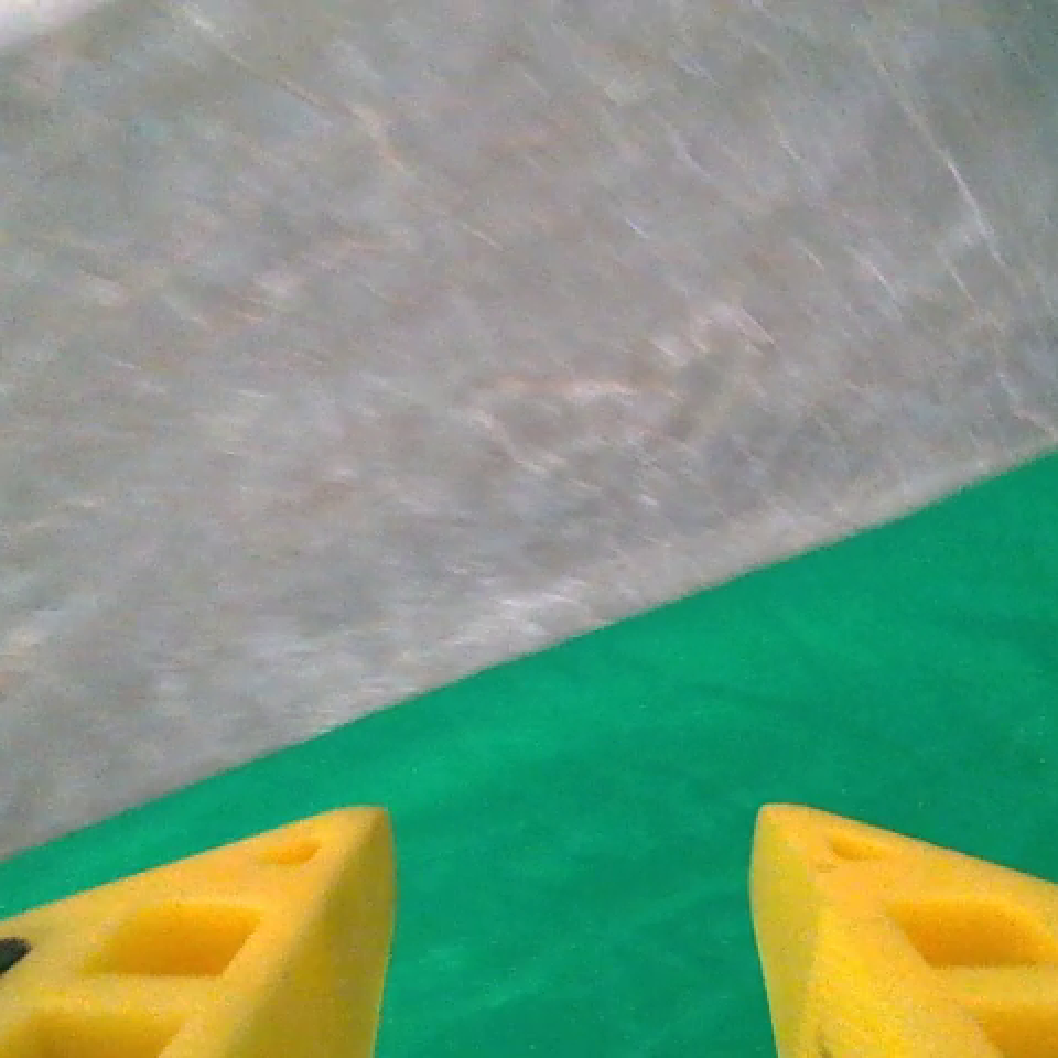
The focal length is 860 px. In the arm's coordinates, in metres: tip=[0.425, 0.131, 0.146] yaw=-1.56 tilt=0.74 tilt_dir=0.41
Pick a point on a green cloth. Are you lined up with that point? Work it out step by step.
Green cloth: at (1012, 677)
Going straight down, the gripper lands at: (739, 771)
Gap right in the image ≈ 0.061 m
Gap up in the image ≈ 0.020 m
Image right, in the arm's axes = (cos(yaw), sin(yaw)) = (cos(-1.56), sin(-1.56)) = (0.011, -1.000)
Image up, in the arm's axes = (-sin(yaw), cos(yaw)) = (1.000, 0.011)
Move = gap right × image right + gap up × image up = 0.061 × (0.011, -1.000) + 0.020 × (1.000, 0.011) = (0.021, -0.061) m
Goal = tip + move = (0.425, 0.131) + (0.021, -0.061) = (0.446, 0.070) m
Distance to move = √(0.021² + (-0.061)²) = 0.065 m
Lined up (within 0.02 m)? 0.065 ≥ 0.02, so no
